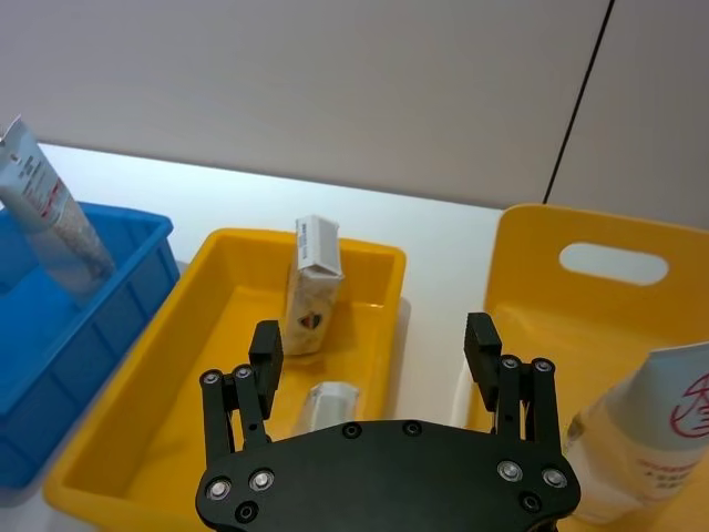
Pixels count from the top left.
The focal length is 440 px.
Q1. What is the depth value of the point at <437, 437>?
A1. About 11.6 centimeters.

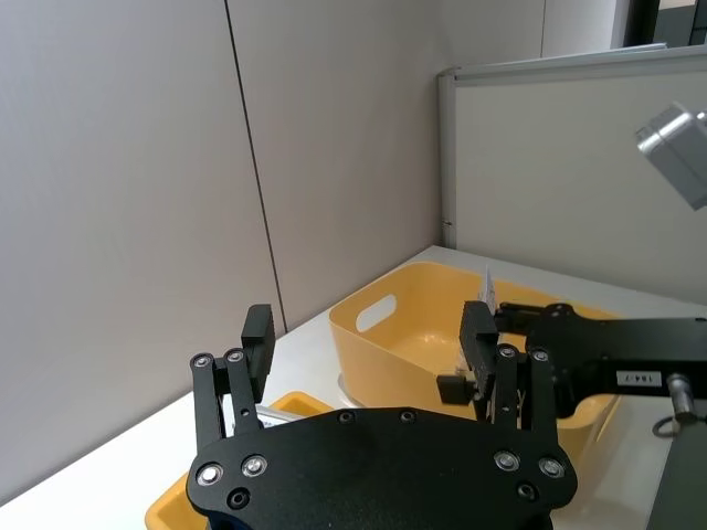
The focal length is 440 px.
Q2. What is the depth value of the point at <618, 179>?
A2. About 70.3 centimeters.

